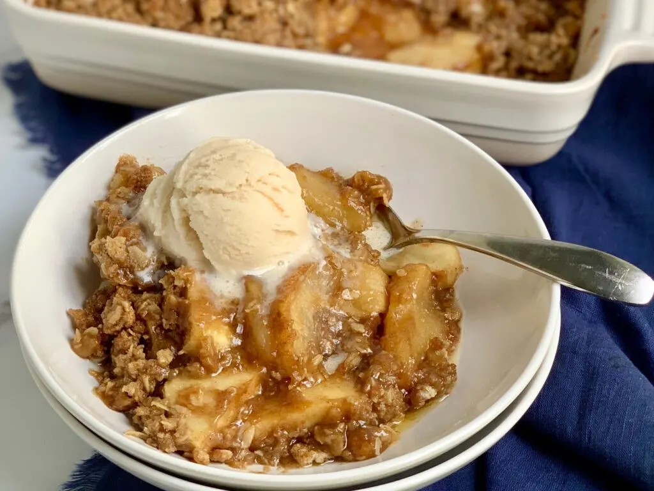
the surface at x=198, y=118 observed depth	39.4 cm
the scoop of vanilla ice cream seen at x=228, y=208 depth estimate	33.3 cm
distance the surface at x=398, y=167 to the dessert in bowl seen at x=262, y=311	9.9 cm
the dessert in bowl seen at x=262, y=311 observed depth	32.6 cm
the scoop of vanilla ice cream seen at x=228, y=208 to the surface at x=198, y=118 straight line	7.3 cm
